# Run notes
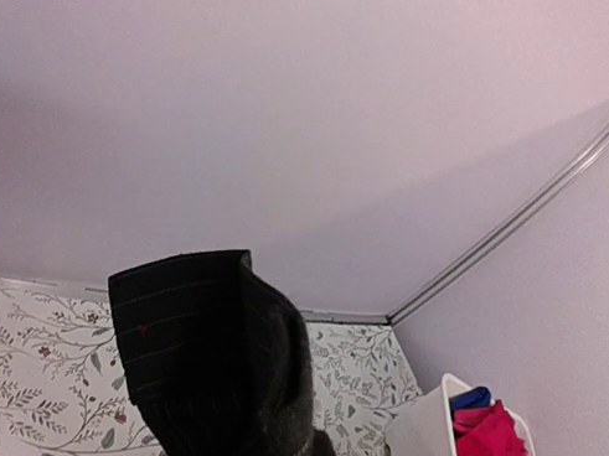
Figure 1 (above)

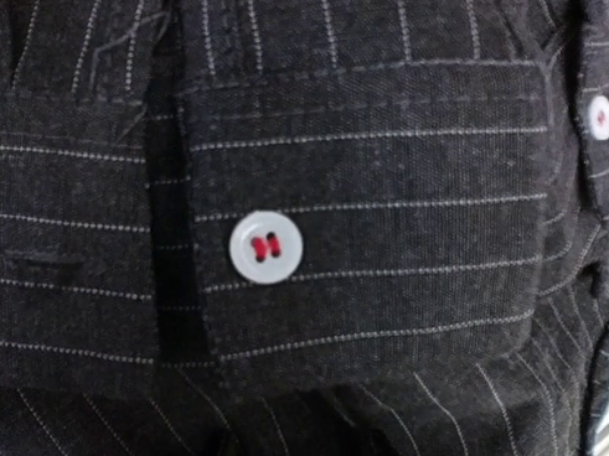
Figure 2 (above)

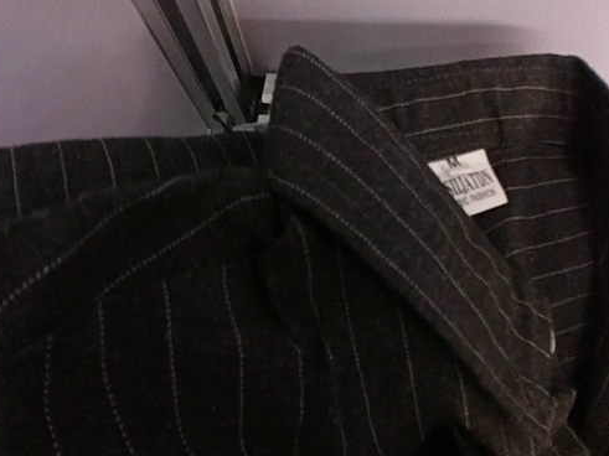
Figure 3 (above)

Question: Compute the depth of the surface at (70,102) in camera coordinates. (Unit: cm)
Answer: About 13.1 centimeters

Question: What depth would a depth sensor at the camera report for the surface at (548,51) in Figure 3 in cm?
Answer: About 18.0 centimeters

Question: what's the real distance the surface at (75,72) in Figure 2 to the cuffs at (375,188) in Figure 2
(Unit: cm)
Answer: About 5.4 centimeters

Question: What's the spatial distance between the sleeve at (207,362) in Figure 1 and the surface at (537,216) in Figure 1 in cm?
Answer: About 93.7 centimeters

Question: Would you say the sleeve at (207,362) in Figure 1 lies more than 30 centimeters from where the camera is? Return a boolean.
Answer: False

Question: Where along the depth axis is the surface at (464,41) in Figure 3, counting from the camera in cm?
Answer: About 19.0 centimeters

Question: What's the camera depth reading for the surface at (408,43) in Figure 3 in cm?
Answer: About 20.0 centimeters

